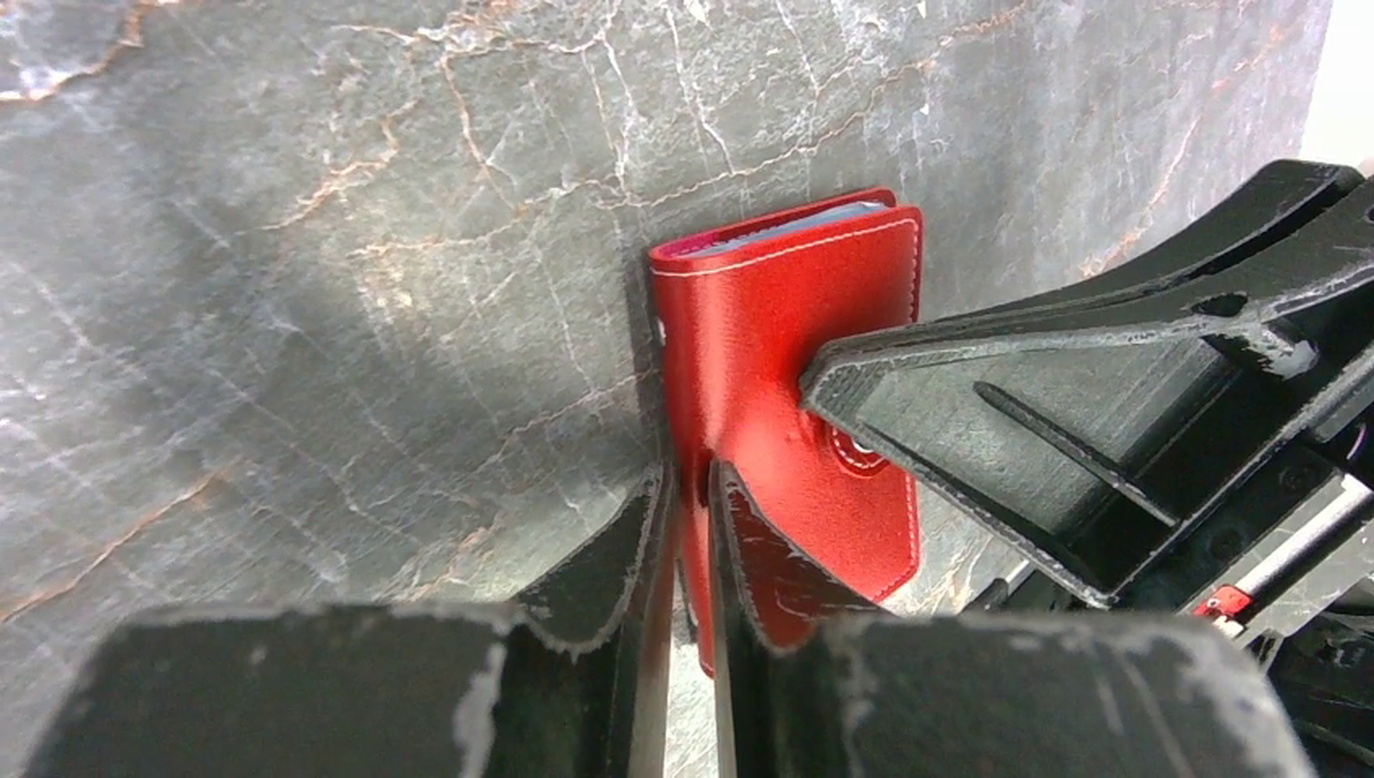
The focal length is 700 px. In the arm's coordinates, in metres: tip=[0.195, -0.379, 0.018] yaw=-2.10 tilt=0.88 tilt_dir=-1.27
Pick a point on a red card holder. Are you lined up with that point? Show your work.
Red card holder: pixel (817, 284)
Spot straight below the gripper: (660, 465)
Gap right in the image: about 0.030 m
Gap up in the image: about 0.040 m
Image right, in the arm's axes = (cos(yaw), sin(yaw)) = (cos(-2.10), sin(-2.10)) = (-0.505, -0.863)
Image up, in the arm's axes = (-sin(yaw), cos(yaw)) = (0.863, -0.505)
Move = gap right * image right + gap up * image up = 0.030 * (-0.505, -0.863) + 0.040 * (0.863, -0.505) = (0.019, -0.046) m
Target = tip + move = (0.195, -0.379) + (0.019, -0.046) = (0.214, -0.425) m
Length of the move = sqrt(0.019^2 + (-0.046)^2) = 0.050 m
Lined up (within 0.02 m)? 0.050 >= 0.02, so no
